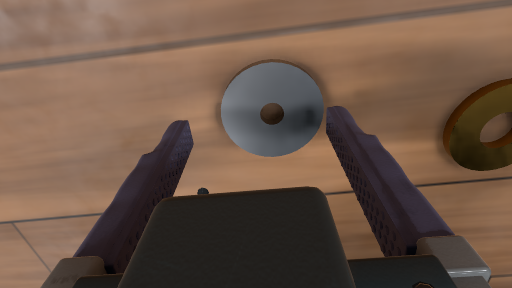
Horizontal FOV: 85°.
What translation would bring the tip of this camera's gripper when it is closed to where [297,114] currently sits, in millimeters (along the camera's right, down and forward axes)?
(26, -9, 17)

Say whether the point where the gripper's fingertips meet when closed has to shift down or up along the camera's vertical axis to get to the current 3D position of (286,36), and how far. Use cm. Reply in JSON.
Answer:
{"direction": "up", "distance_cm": 5.4}

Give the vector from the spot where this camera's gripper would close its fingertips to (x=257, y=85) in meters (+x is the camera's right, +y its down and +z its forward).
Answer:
(0.000, -0.026, 0.007)

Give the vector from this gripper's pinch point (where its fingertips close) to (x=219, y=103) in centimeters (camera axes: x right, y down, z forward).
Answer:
(-2.6, -1.7, 2.2)

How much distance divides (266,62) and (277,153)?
0.214 ft

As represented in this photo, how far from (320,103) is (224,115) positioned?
0.208 ft

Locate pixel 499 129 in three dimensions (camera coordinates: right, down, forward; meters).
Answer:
(0.174, -0.010, 0.200)

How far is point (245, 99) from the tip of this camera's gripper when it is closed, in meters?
0.023

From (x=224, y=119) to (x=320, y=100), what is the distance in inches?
2.53

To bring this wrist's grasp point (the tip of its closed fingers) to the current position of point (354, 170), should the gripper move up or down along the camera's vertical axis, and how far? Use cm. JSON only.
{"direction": "down", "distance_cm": 2.2}

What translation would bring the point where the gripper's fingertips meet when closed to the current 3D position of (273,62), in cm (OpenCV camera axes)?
(0.9, -3.8, 0.0)

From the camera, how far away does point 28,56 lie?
175 millimetres

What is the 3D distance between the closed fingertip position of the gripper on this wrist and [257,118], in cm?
2.0

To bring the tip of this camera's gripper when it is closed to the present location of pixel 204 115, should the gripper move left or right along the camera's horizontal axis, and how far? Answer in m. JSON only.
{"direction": "left", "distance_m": 0.037}

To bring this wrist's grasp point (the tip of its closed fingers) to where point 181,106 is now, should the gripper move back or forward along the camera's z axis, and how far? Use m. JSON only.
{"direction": "forward", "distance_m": 0.023}

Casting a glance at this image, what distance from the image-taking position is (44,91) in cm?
18.7

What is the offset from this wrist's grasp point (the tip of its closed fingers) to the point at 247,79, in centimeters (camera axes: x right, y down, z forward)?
(-0.6, -2.9, 0.5)

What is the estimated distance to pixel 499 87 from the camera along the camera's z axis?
0.576ft

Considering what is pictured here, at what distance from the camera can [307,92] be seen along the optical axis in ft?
0.583

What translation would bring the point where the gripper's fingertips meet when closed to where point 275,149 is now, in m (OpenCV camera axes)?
(0.013, 0.015, 0.031)
